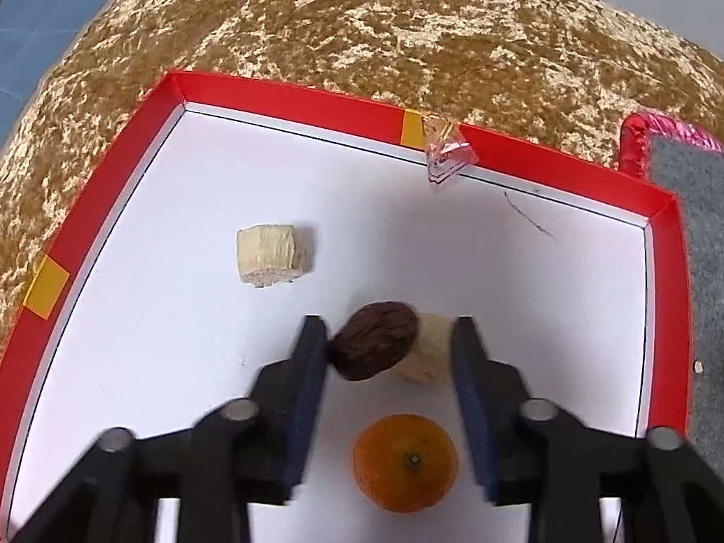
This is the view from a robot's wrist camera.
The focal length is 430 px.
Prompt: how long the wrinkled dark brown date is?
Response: Somewhere around 27 mm.

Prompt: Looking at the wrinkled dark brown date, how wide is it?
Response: roughly 18 mm

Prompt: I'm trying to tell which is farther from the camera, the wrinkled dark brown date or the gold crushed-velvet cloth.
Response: It would be the gold crushed-velvet cloth.

